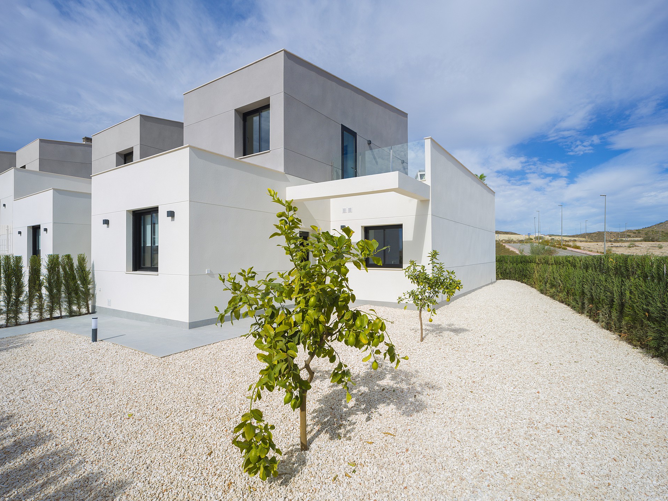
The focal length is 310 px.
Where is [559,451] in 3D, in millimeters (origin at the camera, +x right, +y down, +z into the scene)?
(1953, 1743, 2682)

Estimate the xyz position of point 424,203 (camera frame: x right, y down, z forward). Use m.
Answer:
(2.54, -1.34, 8.72)

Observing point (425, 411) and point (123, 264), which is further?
point (123, 264)

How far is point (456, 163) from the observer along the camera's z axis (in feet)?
35.3

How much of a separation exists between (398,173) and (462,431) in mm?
5542

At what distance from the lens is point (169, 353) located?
5102 millimetres

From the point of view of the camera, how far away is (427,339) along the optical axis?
5.91 meters

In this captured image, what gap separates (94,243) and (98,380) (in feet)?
20.2

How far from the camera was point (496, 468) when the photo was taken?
8.10 ft

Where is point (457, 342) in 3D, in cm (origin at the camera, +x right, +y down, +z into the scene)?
(230, 172, 576)

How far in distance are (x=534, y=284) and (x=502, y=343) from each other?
36.1 ft

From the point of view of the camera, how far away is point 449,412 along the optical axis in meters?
3.34

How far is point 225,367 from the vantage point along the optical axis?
4.58 metres

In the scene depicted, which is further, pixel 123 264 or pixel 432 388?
pixel 123 264

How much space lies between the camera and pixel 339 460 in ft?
8.52

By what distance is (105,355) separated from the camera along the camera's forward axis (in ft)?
17.1

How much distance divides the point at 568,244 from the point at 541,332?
6136 centimetres

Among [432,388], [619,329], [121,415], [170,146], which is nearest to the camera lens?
[121,415]

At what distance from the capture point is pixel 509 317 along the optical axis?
7862 mm

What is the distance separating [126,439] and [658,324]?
757 centimetres

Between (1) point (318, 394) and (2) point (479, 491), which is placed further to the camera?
(1) point (318, 394)

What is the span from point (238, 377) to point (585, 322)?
321 inches

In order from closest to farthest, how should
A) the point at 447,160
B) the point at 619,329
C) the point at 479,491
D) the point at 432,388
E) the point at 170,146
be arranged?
the point at 479,491 < the point at 432,388 < the point at 619,329 < the point at 447,160 < the point at 170,146
